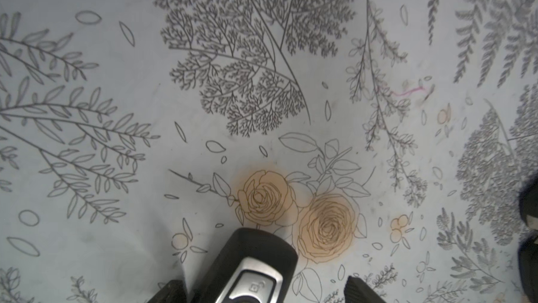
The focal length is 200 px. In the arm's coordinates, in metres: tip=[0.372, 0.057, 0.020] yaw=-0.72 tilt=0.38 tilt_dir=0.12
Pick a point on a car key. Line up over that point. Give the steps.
Car key: pixel (244, 302)
Going straight down, the gripper lands at: (261, 287)
Error right in the picture ~ -0.010 m
Error up in the picture ~ 0.002 m
Picture right, in the arm's axes = (cos(yaw), sin(yaw)) = (cos(-0.72), sin(-0.72)) = (0.752, -0.659)
Picture up, in the arm's axes = (-sin(yaw), cos(yaw)) = (0.659, 0.752)
Move = error right * picture right + error up * picture up = -0.010 * (0.752, -0.659) + 0.002 * (0.659, 0.752) = (-0.006, 0.008) m
New position = tip + move = (0.372, 0.057) + (-0.006, 0.008) = (0.366, 0.065) m
Length of the move = sqrt((-0.006)**2 + 0.008**2) = 0.010 m
Lined up before the move (within 0.02 m)? 0.010 < 0.02, so yes
